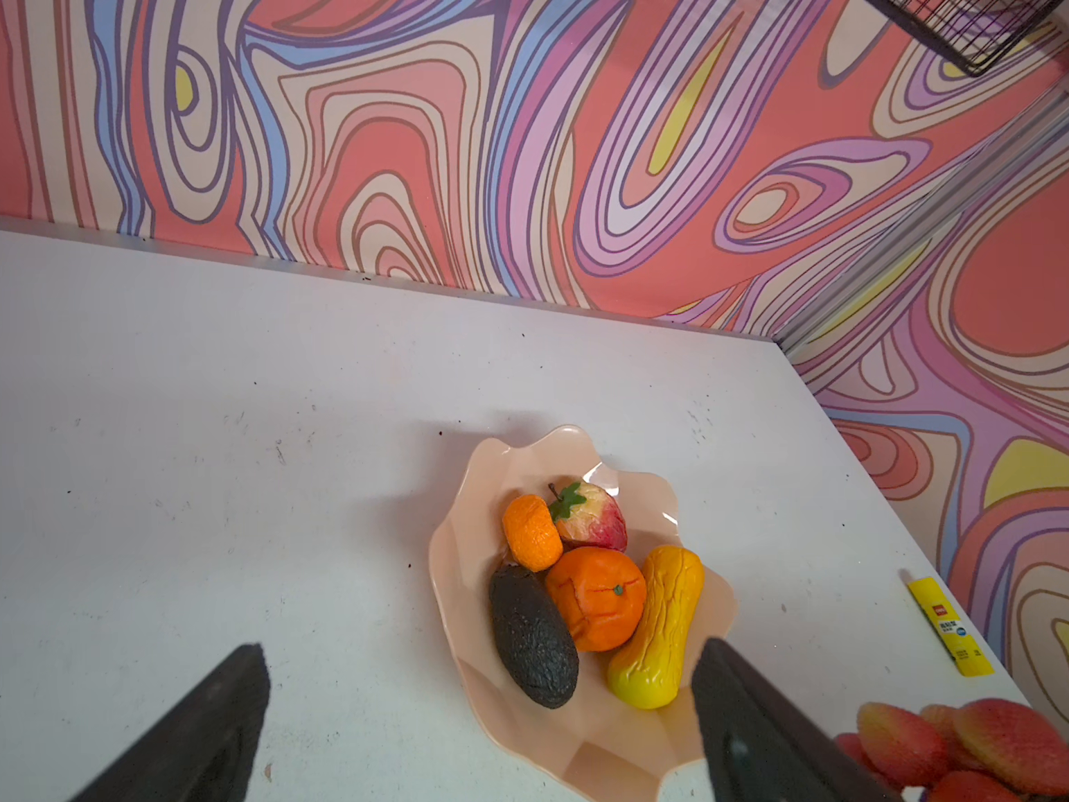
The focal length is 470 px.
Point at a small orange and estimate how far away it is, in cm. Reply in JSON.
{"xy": [530, 529], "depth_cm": 35.9}
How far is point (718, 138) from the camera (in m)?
0.536
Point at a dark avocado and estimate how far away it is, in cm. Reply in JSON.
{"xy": [534, 645], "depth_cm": 30.9}
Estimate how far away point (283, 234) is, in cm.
50.4
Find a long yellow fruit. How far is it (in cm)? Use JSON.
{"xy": [645, 671], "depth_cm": 32.5}
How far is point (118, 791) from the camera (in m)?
0.060
